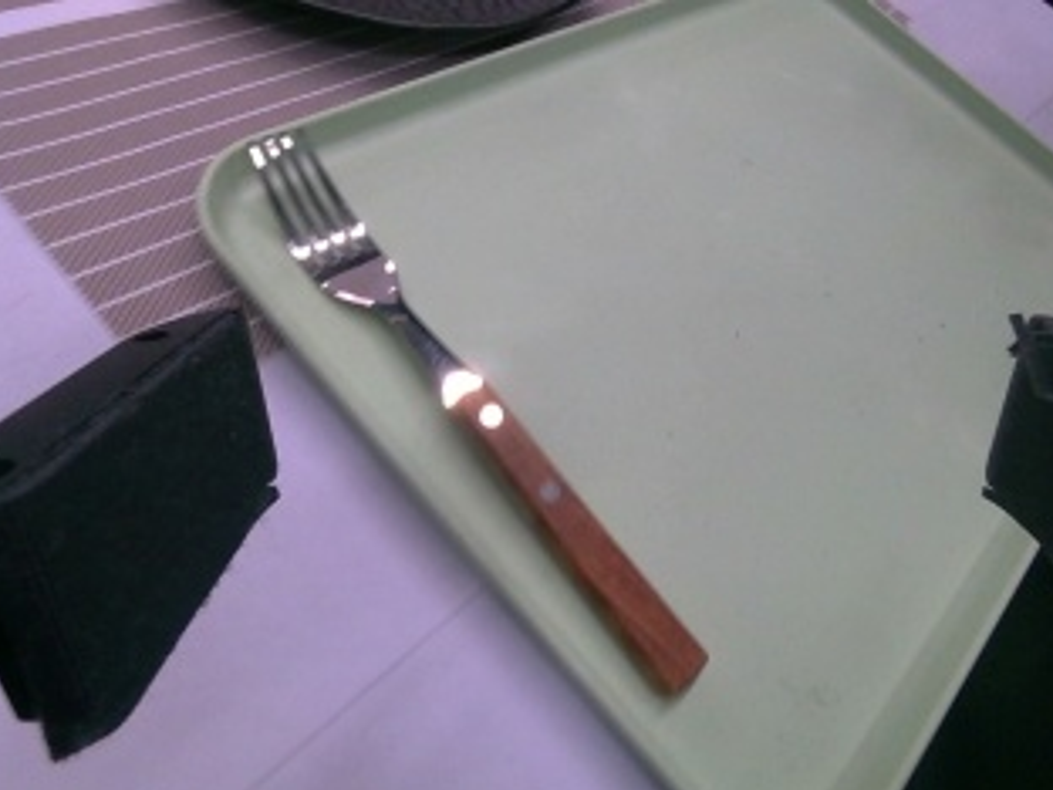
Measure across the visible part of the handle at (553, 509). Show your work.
True size ≈ 11.0 cm
Opposite edges: (446, 376), (691, 682)
Size in the image = √((691 - 446)² + (682 - 376)²) = 392 px
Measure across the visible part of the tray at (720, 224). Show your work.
True size ≈ 27.1 cm
Opposite edges: (513, 48), (996, 612)
Size in the image = √((996 - 513)² + (612 - 48)²) = 743 px
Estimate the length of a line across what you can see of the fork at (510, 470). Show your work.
True size ≈ 21.2 cm
Opposite edges: (255, 143), (683, 691)
Size in the image = √((683 - 255)² + (691 - 143)²) = 695 px
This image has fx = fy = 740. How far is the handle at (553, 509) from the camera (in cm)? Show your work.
Distance from the camera = focal length · true size / size in the image = 740 · 11.0 / 392 = 20.8 cm
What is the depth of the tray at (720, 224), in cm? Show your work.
Distance from the camera = focal length · true size / size in the image = 740 · 27.1 / 743 = 27.0 cm
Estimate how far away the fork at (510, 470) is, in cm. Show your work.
Distance from the camera = focal length · true size / size in the image = 740 · 21.2 / 695 = 22.6 cm
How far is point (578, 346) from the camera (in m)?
0.243
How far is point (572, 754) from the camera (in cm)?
18.1
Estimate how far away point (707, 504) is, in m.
0.226
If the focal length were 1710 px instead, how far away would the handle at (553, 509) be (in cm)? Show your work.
Distance from the camera = focal length · true size / size in the image = 1710 · 11.0 / 392 = 48.0 cm
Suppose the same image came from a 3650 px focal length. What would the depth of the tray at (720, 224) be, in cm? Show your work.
Distance from the camera = focal length · true size / size in the image = 3650 · 27.1 / 743 = 133.1 cm
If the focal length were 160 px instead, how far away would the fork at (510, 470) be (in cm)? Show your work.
Distance from the camera = focal length · true size / size in the image = 160 · 21.2 / 695 = 4.9 cm
